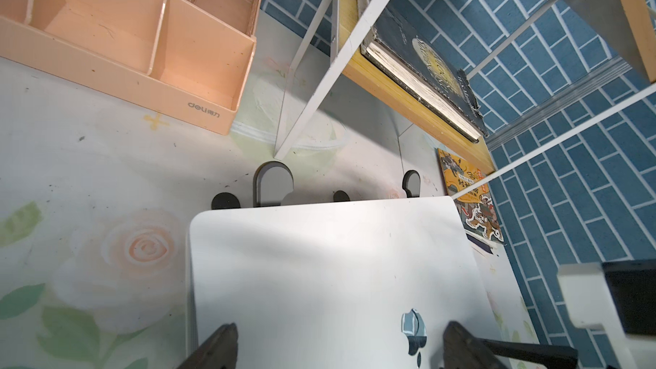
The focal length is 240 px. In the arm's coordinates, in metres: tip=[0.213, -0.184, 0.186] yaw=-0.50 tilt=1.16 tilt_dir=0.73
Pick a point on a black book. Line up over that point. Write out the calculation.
Black book: pixel (394, 47)
Spot straight below the gripper: (273, 335)
Gap right in the picture: about 0.068 m
Gap up in the picture: about 0.245 m
Picture right, in the arm's axes = (cos(yaw), sin(yaw)) = (cos(-0.50), sin(-0.50)) = (0.878, -0.479)
Picture up, in the arm's axes = (-sin(yaw), cos(yaw)) = (0.479, 0.878)
Move = gap right * picture right + gap up * picture up = 0.068 * (0.878, -0.479) + 0.245 * (0.479, 0.878) = (0.177, 0.183) m
New position = tip + move = (0.213, -0.184) + (0.177, 0.183) = (0.390, -0.001) m
Distance to move = sqrt(0.177^2 + 0.183^2) = 0.255 m
Lined up before the move (within 0.02 m)? 0.255 >= 0.02, so no
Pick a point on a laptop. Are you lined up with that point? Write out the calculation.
Laptop: pixel (341, 284)
Spot straight below the gripper: (273, 335)
Gap right in the picture: about 0.048 m
Gap up in the picture: about 0.031 m
Picture right, in the arm's axes = (cos(yaw), sin(yaw)) = (cos(-0.50), sin(-0.50)) = (0.878, -0.479)
Picture up, in the arm's axes = (-sin(yaw), cos(yaw)) = (0.479, 0.878)
Move = gap right * picture right + gap up * picture up = 0.048 * (0.878, -0.479) + 0.031 * (0.479, 0.878) = (0.057, 0.004) m
New position = tip + move = (0.213, -0.184) + (0.057, 0.004) = (0.270, -0.180) m
Distance to move = sqrt(0.057^2 + 0.004^2) = 0.057 m
Lined up (within 0.02 m)? 0.057 >= 0.02, so no
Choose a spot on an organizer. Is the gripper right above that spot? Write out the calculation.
Organizer: pixel (141, 27)
Spot straight below the gripper: (273, 335)
Gap right in the picture: about -0.149 m
Gap up in the picture: about 0.251 m
Picture right, in the arm's axes = (cos(yaw), sin(yaw)) = (cos(-0.50), sin(-0.50)) = (0.878, -0.479)
Picture up, in the arm's axes = (-sin(yaw), cos(yaw)) = (0.479, 0.878)
Move = gap right * picture right + gap up * picture up = -0.149 * (0.878, -0.479) + 0.251 * (0.479, 0.878) = (-0.011, 0.292) m
New position = tip + move = (0.213, -0.184) + (-0.011, 0.292) = (0.202, 0.108) m
Distance to move = sqrt((-0.011)^2 + 0.292^2) = 0.292 m
Lined up (within 0.02 m)? 0.292 >= 0.02, so no
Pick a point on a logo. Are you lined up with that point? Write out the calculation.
Logo: pixel (413, 329)
Spot straight below the gripper: (273, 335)
Gap right in the picture: about 0.124 m
Gap up in the picture: about 0.006 m
Picture right, in the arm's axes = (cos(yaw), sin(yaw)) = (cos(-0.50), sin(-0.50)) = (0.878, -0.479)
Picture up, in the arm's axes = (-sin(yaw), cos(yaw)) = (0.479, 0.878)
Move = gap right * picture right + gap up * picture up = 0.124 * (0.878, -0.479) + 0.006 * (0.479, 0.878) = (0.112, -0.054) m
New position = tip + move = (0.213, -0.184) + (0.112, -0.054) = (0.325, -0.238) m
Distance to move = sqrt(0.112^2 + (-0.054)^2) = 0.124 m
Lined up (within 0.02 m)? 0.124 >= 0.02, so no
